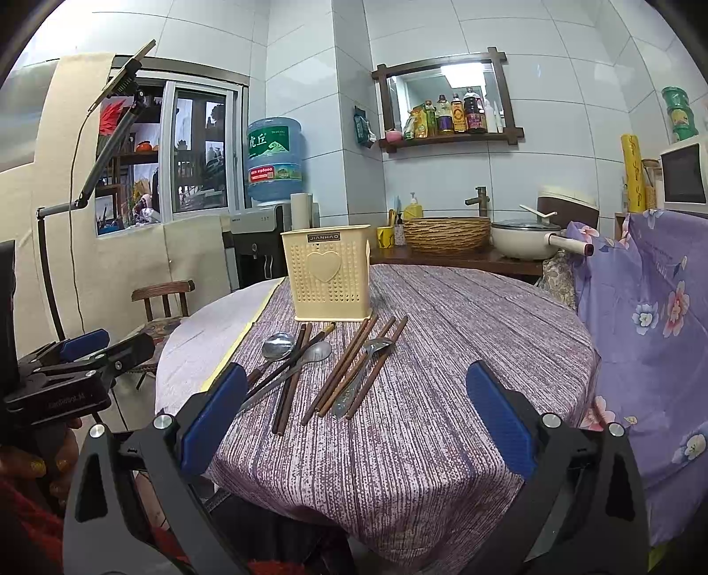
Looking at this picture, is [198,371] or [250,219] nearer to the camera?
[198,371]

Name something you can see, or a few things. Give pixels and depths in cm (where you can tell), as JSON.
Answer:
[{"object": "steel spoon", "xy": [317, 351], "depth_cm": 33.6}, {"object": "wooden-handled spoon", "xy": [275, 349], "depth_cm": 33.3}, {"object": "purple floral cover", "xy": [655, 318]}, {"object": "yellow perforated utensil holder", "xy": [329, 279], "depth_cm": 43.4}]

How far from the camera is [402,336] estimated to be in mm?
381

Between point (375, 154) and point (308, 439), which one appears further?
point (375, 154)

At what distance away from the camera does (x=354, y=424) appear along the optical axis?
0.215 metres

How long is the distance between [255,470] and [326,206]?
45.60 inches

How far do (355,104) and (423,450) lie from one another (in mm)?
1413

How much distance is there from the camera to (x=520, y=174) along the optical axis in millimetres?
1061

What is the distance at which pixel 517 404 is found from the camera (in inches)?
2.87

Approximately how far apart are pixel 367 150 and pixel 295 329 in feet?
3.713

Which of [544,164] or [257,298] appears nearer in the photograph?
[257,298]

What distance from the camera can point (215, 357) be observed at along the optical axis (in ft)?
1.112

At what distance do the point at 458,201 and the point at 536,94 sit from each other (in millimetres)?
757

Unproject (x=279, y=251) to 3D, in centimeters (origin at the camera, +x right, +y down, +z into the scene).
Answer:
(-30.0, -13.8, 105.0)

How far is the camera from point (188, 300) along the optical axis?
1.011m

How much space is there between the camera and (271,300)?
1.922 feet

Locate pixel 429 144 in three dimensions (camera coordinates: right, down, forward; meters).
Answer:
(0.388, -0.742, 1.255)

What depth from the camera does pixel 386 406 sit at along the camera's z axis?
0.775 ft
